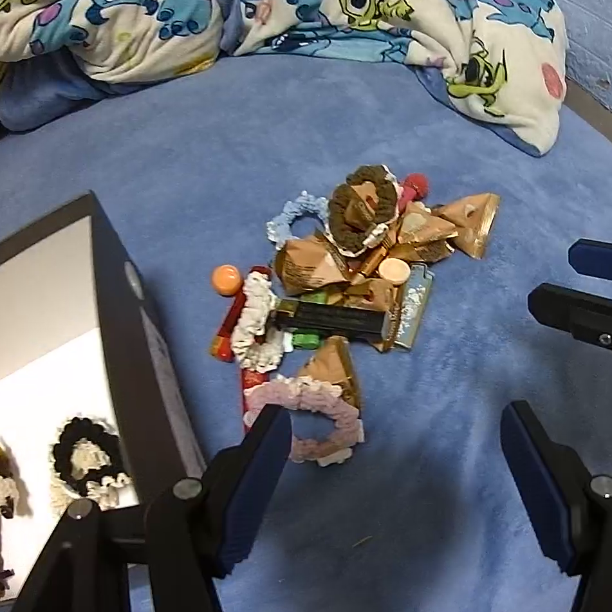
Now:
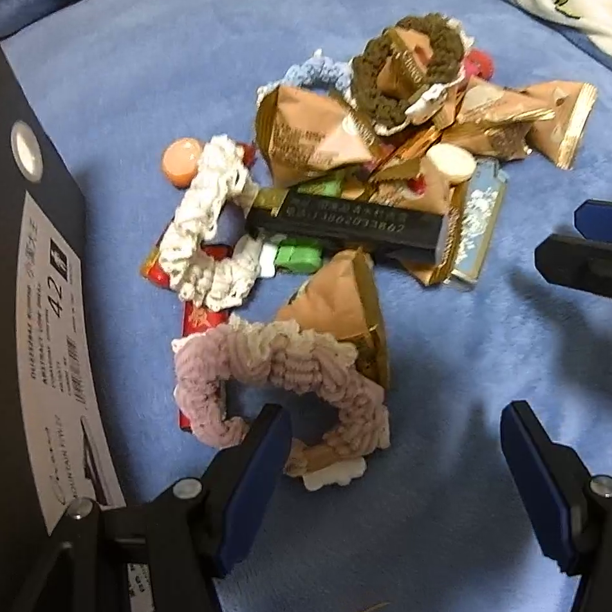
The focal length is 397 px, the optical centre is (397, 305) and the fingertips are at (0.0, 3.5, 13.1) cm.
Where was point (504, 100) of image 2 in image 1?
[427, 225]
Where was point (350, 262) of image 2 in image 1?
[335, 342]
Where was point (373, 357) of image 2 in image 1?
[351, 393]
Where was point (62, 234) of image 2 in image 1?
[158, 329]
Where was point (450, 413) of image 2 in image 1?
[400, 422]
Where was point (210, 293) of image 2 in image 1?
[258, 363]
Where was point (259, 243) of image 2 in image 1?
[281, 332]
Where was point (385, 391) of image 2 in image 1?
[360, 411]
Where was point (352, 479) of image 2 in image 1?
[344, 460]
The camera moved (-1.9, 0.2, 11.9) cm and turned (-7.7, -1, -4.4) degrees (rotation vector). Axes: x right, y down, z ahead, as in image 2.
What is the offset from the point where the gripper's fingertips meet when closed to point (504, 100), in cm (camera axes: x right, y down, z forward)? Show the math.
Match in image 1: (427, 225)
Lens distortion: too large to triangulate
Depth: about 17.6 cm
Right of the camera: about 5.5 cm
Down from the camera: about -10.4 cm
Offset = (right, down, depth) - fingertips = (5.5, -10.4, 17.6) - (0.0, 3.5, 13.1) = (5.5, -13.9, 4.5) cm
Between the fingers? no
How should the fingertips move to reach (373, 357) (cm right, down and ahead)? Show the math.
Match in image 1: (351, 393)
Lens distortion: too large to triangulate
Depth: about 13.1 cm
Right of the camera = (x - centre x) * depth / focal length = (373 - 397) * 13.1 / 397 = -0.8 cm
Down from the camera = (y - centre y) * depth / focal length = (357 - 305) * 13.1 / 397 = 1.7 cm
Offset = (right, down, depth) - fingertips = (-0.8, 1.7, 13.1) - (0.0, 3.5, 13.1) = (-0.8, -1.8, 0.0) cm
Between the fingers? maybe
